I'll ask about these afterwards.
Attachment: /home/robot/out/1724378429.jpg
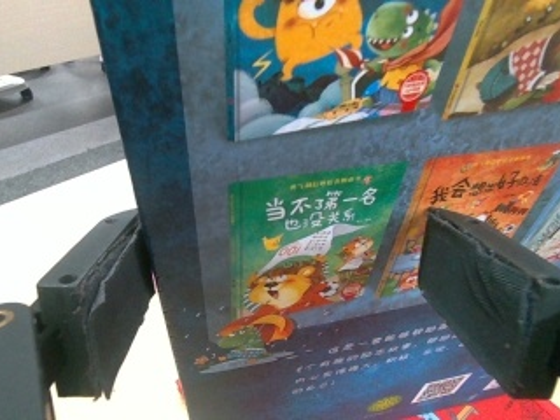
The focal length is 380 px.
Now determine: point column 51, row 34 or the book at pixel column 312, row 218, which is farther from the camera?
point column 51, row 34
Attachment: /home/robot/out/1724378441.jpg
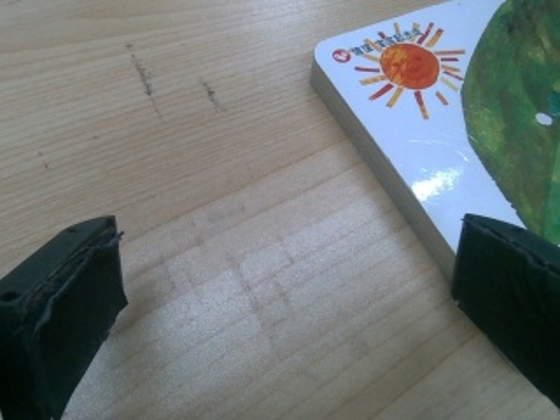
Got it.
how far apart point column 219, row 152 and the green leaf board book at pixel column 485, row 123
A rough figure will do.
roughly 9 centimetres
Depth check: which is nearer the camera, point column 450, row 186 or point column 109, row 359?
point column 109, row 359
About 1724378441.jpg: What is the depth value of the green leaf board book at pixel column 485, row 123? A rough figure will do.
roughly 14 centimetres
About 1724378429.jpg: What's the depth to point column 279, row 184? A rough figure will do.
roughly 8 centimetres
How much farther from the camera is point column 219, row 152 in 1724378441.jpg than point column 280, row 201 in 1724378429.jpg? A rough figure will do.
5 centimetres
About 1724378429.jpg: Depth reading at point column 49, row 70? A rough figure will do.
roughly 189 centimetres
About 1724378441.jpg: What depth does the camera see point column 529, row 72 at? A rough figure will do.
roughly 15 centimetres
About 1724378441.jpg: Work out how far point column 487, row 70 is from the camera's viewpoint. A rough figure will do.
roughly 15 centimetres
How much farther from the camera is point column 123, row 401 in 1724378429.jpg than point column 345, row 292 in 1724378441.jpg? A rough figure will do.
13 centimetres
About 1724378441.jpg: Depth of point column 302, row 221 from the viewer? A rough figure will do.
roughly 12 centimetres
